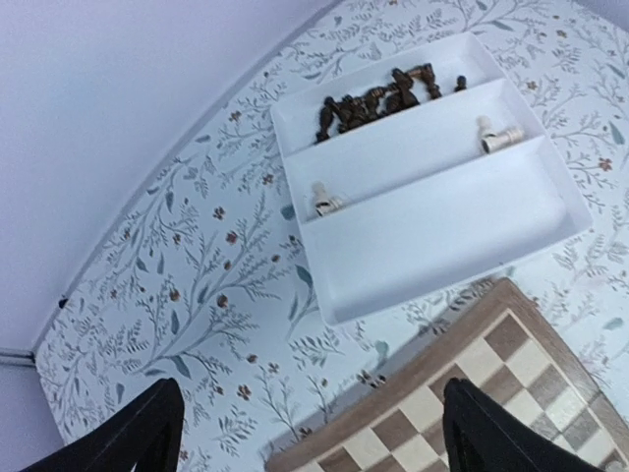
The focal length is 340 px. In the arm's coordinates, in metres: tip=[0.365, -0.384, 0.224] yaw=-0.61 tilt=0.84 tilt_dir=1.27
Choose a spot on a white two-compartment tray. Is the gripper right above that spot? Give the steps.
White two-compartment tray: pixel (437, 213)
Where the gripper would land: (388, 362)
Error right in the image ≈ 0.057 m
Error up in the image ≈ 0.138 m
Image right, in the arm's axes = (cos(yaw), sin(yaw)) = (cos(-0.61), sin(-0.61)) = (0.820, -0.573)
Image up, in the arm's axes = (-sin(yaw), cos(yaw)) = (0.573, 0.820)
Move = error right × image right + error up × image up = 0.057 × (0.820, -0.573) + 0.138 × (0.573, 0.820) = (0.126, 0.080) m
New position = tip + move = (0.365, -0.384) + (0.126, 0.080) = (0.491, -0.304) m
Distance to move = √(0.126² + 0.080²) = 0.149 m
Lined up (within 0.02 m)? 0.149 ≥ 0.02, so no
